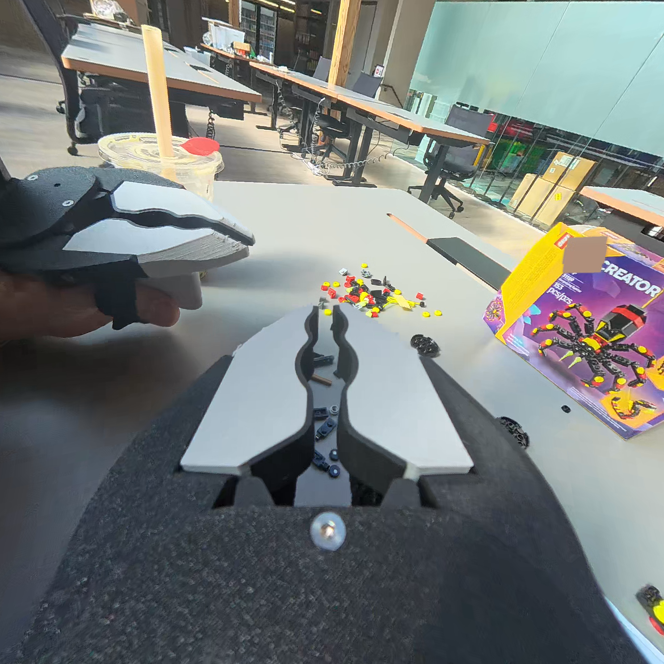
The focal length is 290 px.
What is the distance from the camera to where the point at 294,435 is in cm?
6.9

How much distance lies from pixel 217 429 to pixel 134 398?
0.191 meters

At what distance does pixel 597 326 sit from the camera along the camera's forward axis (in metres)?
0.291

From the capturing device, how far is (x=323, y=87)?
2.902m

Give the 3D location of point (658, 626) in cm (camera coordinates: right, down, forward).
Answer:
(19.8, 17.9, 18.2)

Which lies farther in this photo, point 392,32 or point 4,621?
point 392,32

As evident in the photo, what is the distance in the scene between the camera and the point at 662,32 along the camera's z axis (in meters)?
2.450

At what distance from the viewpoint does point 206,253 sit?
0.158 meters

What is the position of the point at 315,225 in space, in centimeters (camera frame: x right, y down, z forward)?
(-2.9, -18.7, 51.0)

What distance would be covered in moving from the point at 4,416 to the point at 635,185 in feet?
14.468

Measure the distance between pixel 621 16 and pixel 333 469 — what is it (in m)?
4.554

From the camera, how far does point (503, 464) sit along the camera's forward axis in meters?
0.065

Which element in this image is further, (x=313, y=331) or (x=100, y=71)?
(x=100, y=71)

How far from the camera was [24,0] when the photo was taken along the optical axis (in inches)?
48.21

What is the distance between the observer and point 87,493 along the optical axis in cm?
16.9

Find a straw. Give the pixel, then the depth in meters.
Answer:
(159, 98), 0.225 meters

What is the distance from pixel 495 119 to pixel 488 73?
1.719ft

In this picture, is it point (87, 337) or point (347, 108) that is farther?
point (347, 108)
